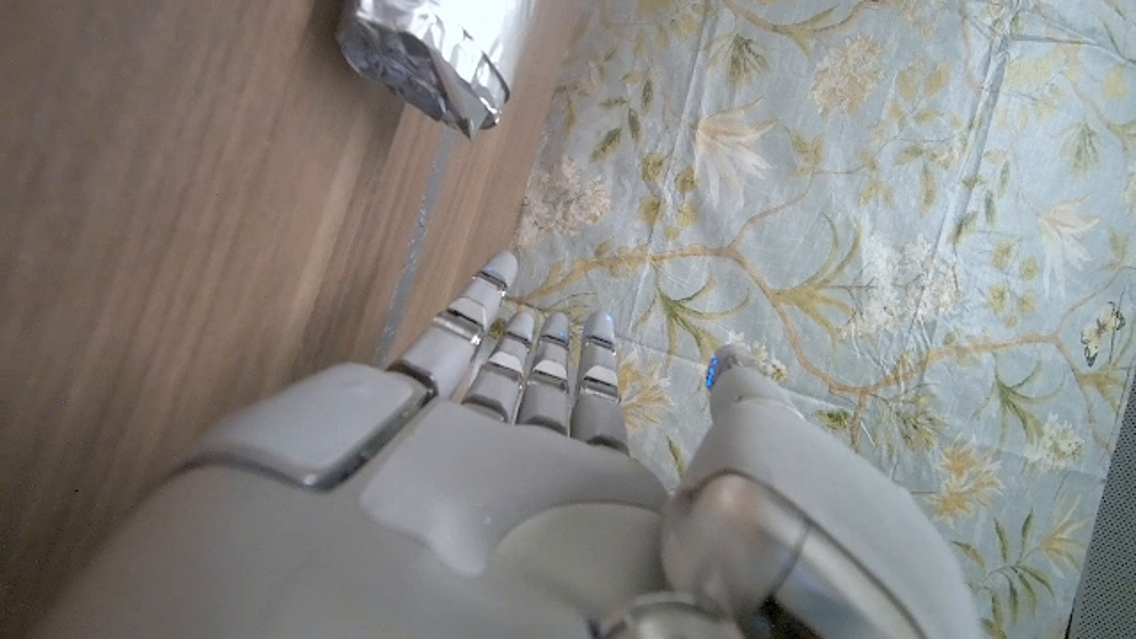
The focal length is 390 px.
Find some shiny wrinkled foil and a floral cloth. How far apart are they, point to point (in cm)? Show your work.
Shiny wrinkled foil: at (435, 47), depth ≈ 13.0 cm
Floral cloth: at (835, 180), depth ≈ 47.3 cm
Gap in the image plane ≈ 36.7 cm
Depth gap = 47.3 - 13.0 = 34.3 cm
Distance = √(gap in the image plane² + depth gap²) = √(36.7² + 34.3²) = 50.2 cm
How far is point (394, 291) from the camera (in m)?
0.233
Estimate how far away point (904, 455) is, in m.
0.500
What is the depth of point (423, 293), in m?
0.276
